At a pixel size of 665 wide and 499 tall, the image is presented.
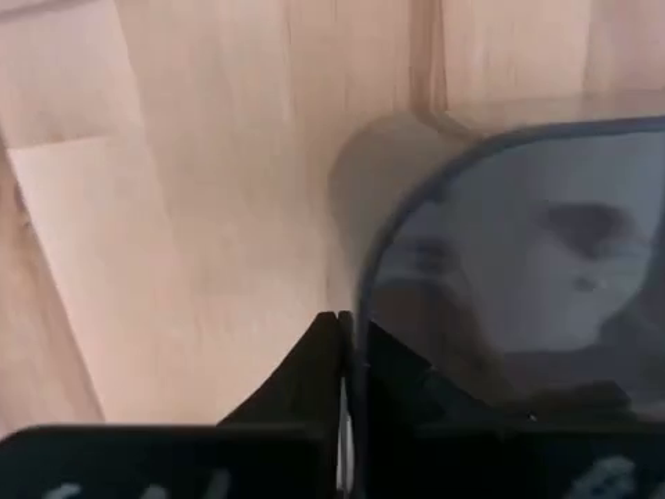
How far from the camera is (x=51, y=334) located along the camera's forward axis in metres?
0.155

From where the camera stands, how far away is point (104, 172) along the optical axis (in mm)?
138

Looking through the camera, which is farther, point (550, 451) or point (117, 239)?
point (117, 239)

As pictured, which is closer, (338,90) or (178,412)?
(338,90)

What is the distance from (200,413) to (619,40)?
0.192 metres

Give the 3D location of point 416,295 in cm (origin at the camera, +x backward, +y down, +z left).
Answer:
(-16.2, 1.7, -2.9)

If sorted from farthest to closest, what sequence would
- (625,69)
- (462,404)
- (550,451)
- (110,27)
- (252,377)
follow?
(252,377) > (625,69) > (110,27) > (462,404) > (550,451)

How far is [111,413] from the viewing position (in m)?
0.170

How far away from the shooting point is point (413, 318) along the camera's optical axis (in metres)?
0.164

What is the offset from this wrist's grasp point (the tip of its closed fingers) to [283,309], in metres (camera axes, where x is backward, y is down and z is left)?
(-0.052, 0.003, 0.021)

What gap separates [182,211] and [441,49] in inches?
3.74

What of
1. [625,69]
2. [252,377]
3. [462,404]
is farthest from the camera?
[252,377]

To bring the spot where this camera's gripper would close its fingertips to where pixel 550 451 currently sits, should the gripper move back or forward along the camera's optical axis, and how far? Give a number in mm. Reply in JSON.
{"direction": "back", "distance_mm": 73}

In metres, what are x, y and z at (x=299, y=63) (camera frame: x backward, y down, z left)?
(-0.133, -0.055, 0.010)

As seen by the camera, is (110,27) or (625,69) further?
(625,69)

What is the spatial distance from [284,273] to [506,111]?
3.42 inches

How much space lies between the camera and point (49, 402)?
6.50 inches

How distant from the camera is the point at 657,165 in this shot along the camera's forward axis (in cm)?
15.4

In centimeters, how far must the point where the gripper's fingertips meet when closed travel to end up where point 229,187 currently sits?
6.4

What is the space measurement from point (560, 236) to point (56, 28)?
0.566ft

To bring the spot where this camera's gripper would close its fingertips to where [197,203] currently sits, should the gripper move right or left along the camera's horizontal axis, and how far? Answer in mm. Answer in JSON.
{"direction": "left", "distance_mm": 47}

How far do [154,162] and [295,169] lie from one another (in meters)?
0.045

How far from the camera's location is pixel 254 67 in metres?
0.132

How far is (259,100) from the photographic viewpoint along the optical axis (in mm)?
136

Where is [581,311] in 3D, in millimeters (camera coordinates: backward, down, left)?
(-172, 23, -92)

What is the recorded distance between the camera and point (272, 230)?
15.0cm
